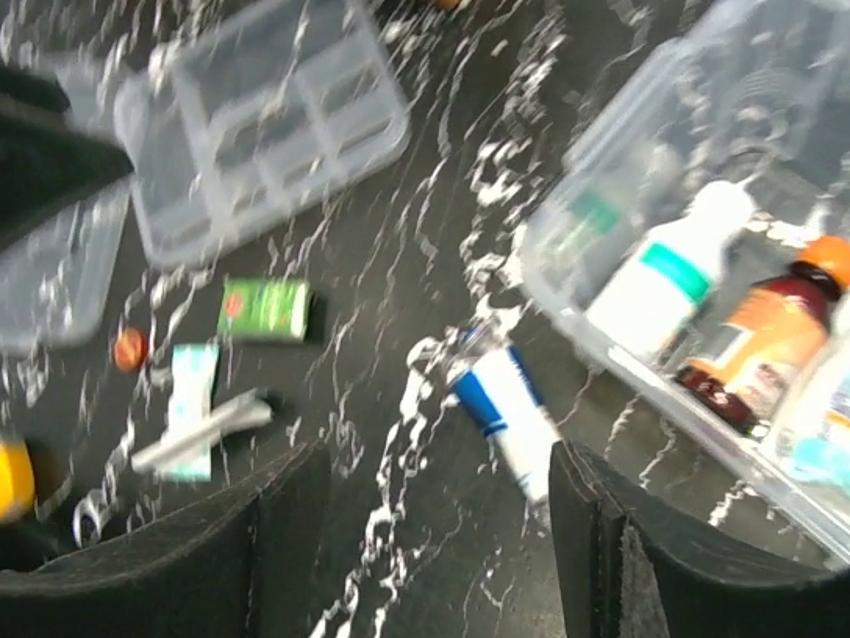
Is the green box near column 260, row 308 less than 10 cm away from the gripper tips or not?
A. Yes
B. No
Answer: B
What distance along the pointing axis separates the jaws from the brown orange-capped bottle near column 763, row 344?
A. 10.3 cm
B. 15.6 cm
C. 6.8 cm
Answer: A
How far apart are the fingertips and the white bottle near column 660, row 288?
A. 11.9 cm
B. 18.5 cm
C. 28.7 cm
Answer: B
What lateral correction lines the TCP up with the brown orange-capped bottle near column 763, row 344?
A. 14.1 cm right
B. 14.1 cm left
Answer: A
